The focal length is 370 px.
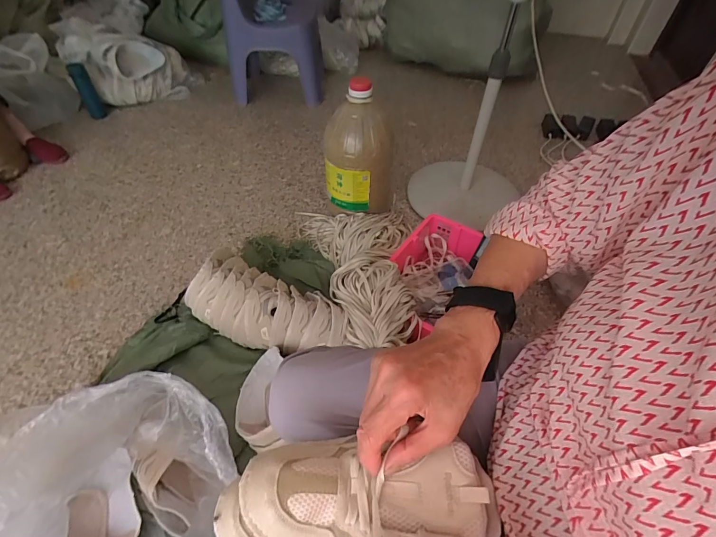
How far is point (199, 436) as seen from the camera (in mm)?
552

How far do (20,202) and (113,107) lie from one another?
19.97 inches

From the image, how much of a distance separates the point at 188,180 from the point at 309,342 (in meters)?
0.820

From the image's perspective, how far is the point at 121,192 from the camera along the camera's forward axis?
1.221 meters

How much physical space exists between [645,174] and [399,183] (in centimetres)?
133.7

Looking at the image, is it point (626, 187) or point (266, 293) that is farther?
point (266, 293)

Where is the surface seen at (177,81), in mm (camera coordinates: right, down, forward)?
(-723, -747, 1474)

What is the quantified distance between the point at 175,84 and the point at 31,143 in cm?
54.9

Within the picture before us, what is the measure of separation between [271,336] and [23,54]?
1339 mm

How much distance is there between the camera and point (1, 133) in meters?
1.124

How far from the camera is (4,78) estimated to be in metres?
1.218

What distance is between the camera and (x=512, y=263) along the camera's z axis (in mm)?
361

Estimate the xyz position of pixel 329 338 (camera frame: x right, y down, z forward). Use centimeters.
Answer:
(-6.2, 15.3, 80.6)

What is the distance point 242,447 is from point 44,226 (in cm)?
96.8

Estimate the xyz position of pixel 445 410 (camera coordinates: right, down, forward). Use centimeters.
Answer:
(6.9, 11.3, 29.3)

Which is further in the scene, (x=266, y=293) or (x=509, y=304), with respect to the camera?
(x=266, y=293)

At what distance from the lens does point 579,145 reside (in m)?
1.848

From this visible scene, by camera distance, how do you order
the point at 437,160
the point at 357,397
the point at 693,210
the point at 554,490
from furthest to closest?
the point at 437,160
the point at 357,397
the point at 554,490
the point at 693,210

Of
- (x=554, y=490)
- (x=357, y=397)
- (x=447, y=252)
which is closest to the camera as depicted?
(x=554, y=490)

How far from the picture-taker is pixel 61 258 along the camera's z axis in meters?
1.035

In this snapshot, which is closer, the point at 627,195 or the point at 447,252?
the point at 627,195

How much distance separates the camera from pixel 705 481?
0.185 metres

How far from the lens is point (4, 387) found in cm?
80.7
